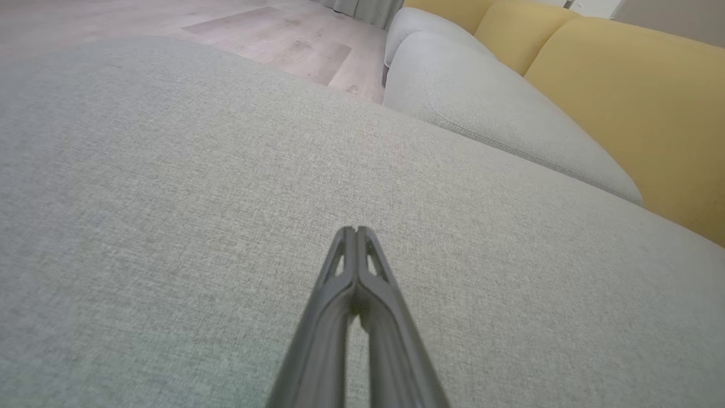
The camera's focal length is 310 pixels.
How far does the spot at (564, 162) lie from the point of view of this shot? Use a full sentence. The camera is separated from the spot at (564, 162) by 24.9 inches.
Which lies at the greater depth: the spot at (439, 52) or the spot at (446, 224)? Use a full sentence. Comparing the spot at (446, 224) and the spot at (439, 52), the more distant object is the spot at (439, 52).
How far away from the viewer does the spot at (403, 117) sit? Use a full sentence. Looking through the camera, the spot at (403, 117) is about 15.3 inches away.
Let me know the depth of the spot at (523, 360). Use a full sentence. The spot at (523, 360) sits 6.5 inches from the camera.
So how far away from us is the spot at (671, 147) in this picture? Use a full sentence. The distance between the lens and the spot at (671, 147) is 27.9 inches.
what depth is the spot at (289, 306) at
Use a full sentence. The spot at (289, 306) is at a depth of 5.7 inches.
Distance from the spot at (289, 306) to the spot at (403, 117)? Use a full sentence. In the real scene, the spot at (403, 117) and the spot at (289, 306) are separated by 11.9 inches, point to point.
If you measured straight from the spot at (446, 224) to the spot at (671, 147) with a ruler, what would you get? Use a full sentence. The spot at (671, 147) lies at a distance from the spot at (446, 224) of about 32.7 inches.
